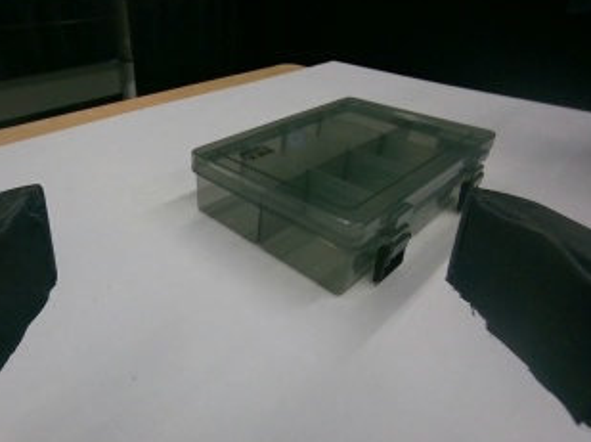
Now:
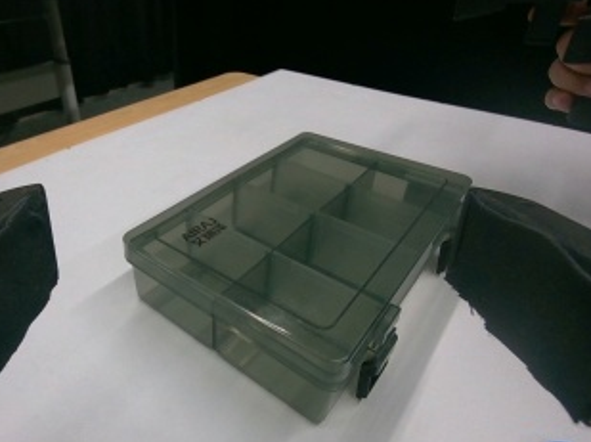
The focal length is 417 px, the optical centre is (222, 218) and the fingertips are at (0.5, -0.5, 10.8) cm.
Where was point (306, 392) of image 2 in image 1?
[334, 273]
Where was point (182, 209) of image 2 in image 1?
[240, 139]
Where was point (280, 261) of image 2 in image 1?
[317, 175]
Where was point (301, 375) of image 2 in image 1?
[326, 240]
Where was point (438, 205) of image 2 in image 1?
[457, 150]
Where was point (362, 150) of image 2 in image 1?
[397, 111]
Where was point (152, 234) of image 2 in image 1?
[215, 152]
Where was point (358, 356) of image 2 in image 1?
[375, 239]
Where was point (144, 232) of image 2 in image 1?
[209, 150]
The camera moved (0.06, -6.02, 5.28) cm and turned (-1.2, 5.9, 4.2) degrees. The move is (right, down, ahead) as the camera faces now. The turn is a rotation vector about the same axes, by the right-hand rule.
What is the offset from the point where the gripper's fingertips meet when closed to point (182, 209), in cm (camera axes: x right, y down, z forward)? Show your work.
Same point in image 1: (240, 139)
Lens distortion: small
Corrected for the turn = (240, 139) rotated by (1.2, -5.9, -4.2) degrees = (191, 130)
Parallax in y = 130 - 209 = -79 px
Pixels from centre = 130 - 218 = -88 px
Depth = (focal length * move down - pixels from centre * move ahead) / parallax = (417 * (-6.02) - (-88) * 5.28) / (-79) = (-2510.34 - (-464.64)) / (-79) = -2045.7 / (-79) = 25.9 cm
Right of the camera = (x - centre x) * depth / focal length = (182 - 222) * 25.9 / 417 = -2.5 cm
Down from the camera = (y - centre y) * depth / focal length = (209 - 218) * 25.9 / 417 = -0.6 cm
Offset = (right, down, depth) - fingertips = (-2.5, -0.6, 25.9) - (0.5, -0.5, 10.8) = (-3.0, -0.1, 15.1) cm
Between the fingers? no
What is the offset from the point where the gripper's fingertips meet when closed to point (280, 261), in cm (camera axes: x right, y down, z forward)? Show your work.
Same point in image 1: (317, 175)
Lens distortion: small
Corrected for the turn = (317, 175) rotated by (1.2, -5.9, -4.2) degrees = (269, 162)
Parallax in y = 162 - 261 = -99 px
Pixels from centre = 162 - 218 = -56 px
Depth = (focal length * move down - pixels from centre * move ahead) / parallax = (417 * (-6.02) - (-56) * 5.28) / (-99) = (-2510.34 - (-295.68)) / (-99) = -2214.66 / (-99) = 22.4 cm
Right of the camera = (x - centre x) * depth / focal length = (280 - 222) * 22.4 / 417 = 3.1 cm
Down from the camera = (y - centre y) * depth / focal length = (261 - 218) * 22.4 / 417 = 2.3 cm
Offset = (right, down, depth) - fingertips = (3.1, 2.3, 22.4) - (0.5, -0.5, 10.8) = (2.6, 2.8, 11.6) cm
Between the fingers? no
